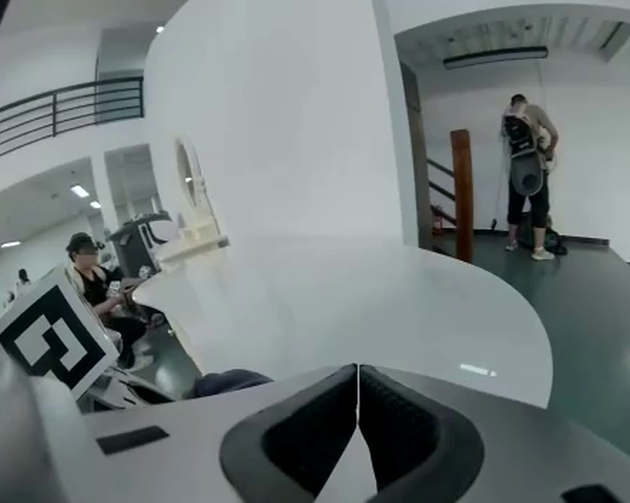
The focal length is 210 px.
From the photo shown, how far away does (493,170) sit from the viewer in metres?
2.107

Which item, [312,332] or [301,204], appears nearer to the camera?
[312,332]

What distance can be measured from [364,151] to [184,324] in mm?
601

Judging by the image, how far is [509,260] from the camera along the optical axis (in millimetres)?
1659

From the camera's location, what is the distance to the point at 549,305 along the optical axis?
0.939m

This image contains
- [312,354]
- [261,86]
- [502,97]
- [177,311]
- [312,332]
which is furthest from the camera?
[502,97]

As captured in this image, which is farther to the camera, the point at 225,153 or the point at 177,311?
the point at 225,153

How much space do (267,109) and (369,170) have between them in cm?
54.1

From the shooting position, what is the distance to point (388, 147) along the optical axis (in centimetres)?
51.3

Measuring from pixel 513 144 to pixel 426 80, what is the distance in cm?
174.3

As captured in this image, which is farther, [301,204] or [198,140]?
[198,140]

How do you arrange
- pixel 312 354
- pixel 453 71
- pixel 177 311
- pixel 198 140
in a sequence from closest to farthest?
pixel 312 354 → pixel 177 311 → pixel 198 140 → pixel 453 71

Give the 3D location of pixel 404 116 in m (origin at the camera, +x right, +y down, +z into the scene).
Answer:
(0.241, -0.399, 0.533)

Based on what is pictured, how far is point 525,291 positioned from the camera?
1.175 metres

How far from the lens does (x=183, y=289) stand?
0.614 metres

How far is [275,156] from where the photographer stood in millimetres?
850

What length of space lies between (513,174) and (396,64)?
185.5 centimetres

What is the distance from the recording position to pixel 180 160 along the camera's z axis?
68.77 inches

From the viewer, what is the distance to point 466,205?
153.0cm

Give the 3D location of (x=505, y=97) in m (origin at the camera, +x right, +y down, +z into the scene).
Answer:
(2.222, -1.999, 1.701)

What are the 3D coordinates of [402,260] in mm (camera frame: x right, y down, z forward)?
(184, 17, 427)

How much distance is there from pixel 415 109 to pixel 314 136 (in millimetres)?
351

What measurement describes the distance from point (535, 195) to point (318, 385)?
2.537 meters
